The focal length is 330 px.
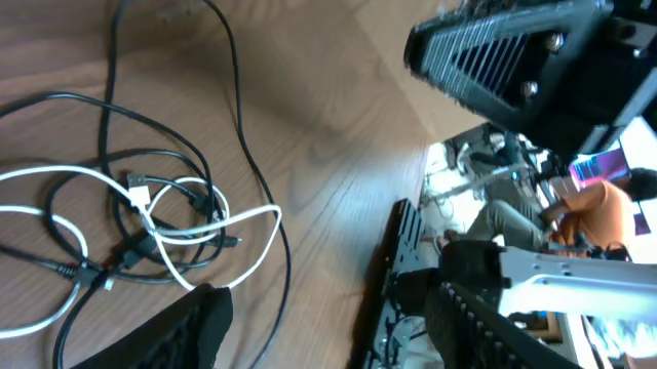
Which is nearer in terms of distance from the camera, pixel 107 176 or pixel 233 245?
pixel 107 176

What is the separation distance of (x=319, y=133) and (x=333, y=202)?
110mm

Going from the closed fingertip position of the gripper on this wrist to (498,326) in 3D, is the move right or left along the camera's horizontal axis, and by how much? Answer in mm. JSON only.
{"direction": "right", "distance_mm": 35}

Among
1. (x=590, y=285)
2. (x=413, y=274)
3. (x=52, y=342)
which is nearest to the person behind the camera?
(x=52, y=342)

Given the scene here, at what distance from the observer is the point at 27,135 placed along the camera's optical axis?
232 millimetres

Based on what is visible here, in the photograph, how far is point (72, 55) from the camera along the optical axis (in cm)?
27.3

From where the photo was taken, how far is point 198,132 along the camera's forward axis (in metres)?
0.342

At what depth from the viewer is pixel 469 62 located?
135 mm

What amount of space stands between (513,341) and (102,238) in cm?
27.5

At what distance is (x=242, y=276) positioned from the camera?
0.324m

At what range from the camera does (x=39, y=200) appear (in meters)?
0.225

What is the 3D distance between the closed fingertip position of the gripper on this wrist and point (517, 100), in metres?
0.126

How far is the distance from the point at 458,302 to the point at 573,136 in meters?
0.122

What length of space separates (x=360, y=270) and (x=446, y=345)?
409 mm

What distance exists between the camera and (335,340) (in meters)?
0.392

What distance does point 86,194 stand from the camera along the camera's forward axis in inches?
9.75

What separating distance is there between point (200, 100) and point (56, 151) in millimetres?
147

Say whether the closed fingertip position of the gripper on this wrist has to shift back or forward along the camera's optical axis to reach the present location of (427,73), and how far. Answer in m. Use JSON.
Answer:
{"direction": "forward", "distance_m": 0.038}

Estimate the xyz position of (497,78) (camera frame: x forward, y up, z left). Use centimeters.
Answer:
(14.5, 4.7, -7.3)

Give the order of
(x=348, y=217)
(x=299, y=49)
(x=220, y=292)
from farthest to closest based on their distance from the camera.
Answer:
(x=299, y=49) > (x=348, y=217) > (x=220, y=292)

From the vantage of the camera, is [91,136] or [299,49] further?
[299,49]

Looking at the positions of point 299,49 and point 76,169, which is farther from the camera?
point 299,49

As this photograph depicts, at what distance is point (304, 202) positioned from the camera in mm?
431

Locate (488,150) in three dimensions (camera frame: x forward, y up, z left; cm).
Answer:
(337.8, 35.3, -159.7)

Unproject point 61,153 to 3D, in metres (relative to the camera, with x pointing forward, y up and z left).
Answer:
(0.244, 0.023, 0.199)

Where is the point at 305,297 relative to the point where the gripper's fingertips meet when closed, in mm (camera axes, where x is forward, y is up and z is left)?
(283, -95, 28)

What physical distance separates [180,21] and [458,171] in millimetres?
3686
